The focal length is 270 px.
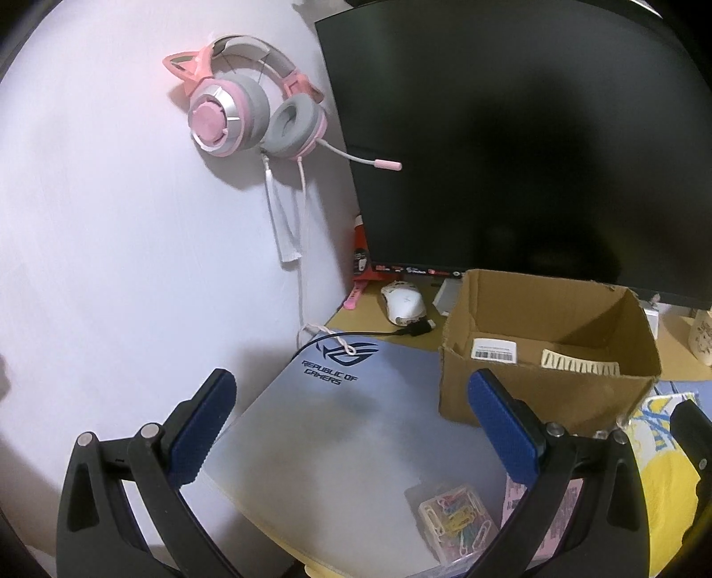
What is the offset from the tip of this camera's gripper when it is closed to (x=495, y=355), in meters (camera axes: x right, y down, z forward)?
(0.132, 0.023, 0.094)

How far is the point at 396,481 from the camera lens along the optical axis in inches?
8.43

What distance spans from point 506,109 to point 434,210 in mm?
148

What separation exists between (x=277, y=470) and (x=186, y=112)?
0.419 m

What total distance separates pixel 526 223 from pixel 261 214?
0.340m

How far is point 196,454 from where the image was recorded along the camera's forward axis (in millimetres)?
65

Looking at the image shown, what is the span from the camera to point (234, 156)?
0.302 m

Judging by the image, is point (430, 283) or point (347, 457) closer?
point (347, 457)

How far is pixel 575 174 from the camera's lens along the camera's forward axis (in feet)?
0.646

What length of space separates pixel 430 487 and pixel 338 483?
0.089 m

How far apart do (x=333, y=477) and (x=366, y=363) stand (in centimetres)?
16.6

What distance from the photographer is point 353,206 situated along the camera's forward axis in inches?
22.02

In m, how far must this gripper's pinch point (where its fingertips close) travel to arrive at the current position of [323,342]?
0.293

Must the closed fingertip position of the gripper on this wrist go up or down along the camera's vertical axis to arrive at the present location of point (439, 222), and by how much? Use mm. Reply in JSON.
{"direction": "up", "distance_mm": 119}

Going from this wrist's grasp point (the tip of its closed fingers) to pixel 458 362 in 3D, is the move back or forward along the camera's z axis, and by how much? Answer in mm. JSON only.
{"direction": "forward", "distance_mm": 80}

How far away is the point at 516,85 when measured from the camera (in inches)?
6.84

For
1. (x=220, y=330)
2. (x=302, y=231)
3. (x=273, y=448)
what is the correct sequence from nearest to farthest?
(x=273, y=448), (x=220, y=330), (x=302, y=231)

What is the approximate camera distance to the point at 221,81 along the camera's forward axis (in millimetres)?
191

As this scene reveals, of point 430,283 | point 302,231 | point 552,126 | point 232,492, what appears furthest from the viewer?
point 430,283

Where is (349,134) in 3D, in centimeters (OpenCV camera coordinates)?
(-0.4, -18.9, 28.9)

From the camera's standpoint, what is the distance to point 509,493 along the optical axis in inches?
5.89

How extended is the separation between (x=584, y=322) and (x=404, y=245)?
0.892ft

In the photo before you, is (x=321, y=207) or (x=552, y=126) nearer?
(x=552, y=126)

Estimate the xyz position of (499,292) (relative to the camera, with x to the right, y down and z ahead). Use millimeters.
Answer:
(185, 1, 313)

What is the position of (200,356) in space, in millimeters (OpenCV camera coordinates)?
(-188, 80, 296)

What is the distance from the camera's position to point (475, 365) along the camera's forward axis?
20.1 cm

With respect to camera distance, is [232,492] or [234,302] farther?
[234,302]
